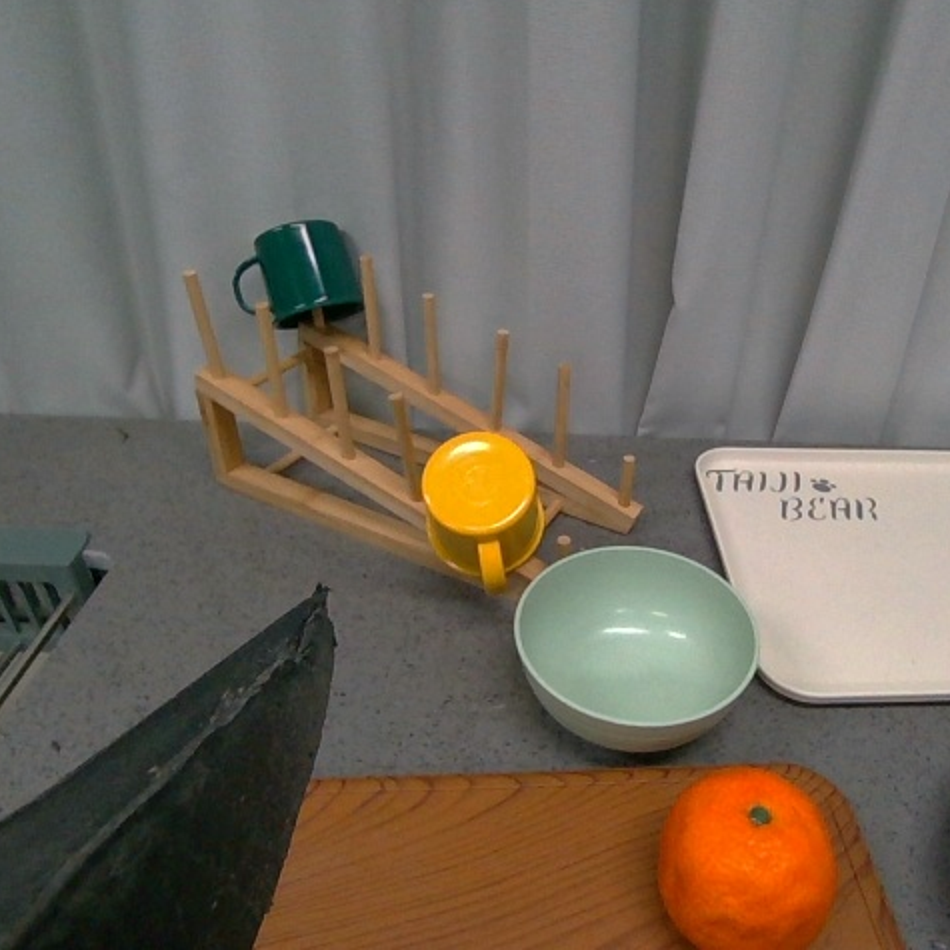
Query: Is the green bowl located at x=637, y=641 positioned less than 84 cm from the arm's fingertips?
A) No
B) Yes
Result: B
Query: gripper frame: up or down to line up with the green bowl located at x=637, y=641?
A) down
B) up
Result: A
